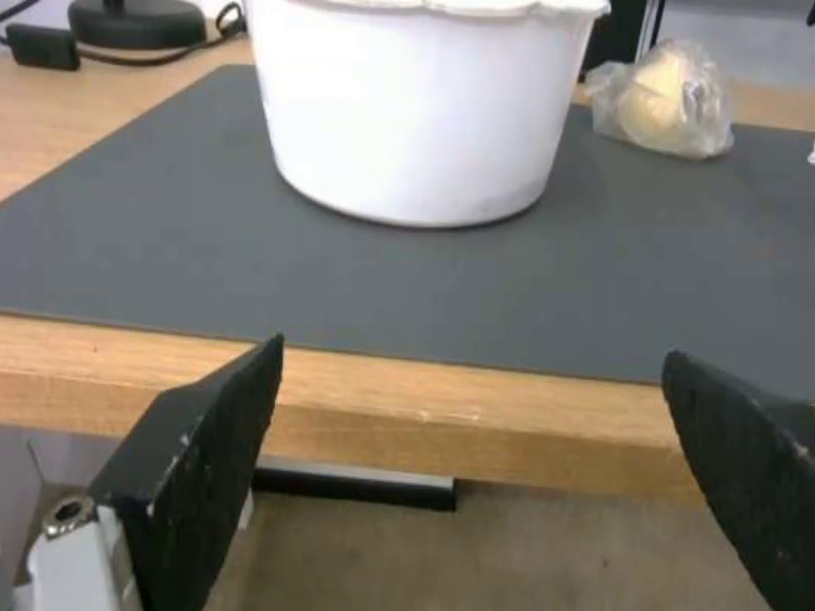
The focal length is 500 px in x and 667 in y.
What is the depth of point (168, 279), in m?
0.22
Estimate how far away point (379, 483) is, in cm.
117.8
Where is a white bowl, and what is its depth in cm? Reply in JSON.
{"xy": [414, 113], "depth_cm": 23.7}
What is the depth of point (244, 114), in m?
0.39
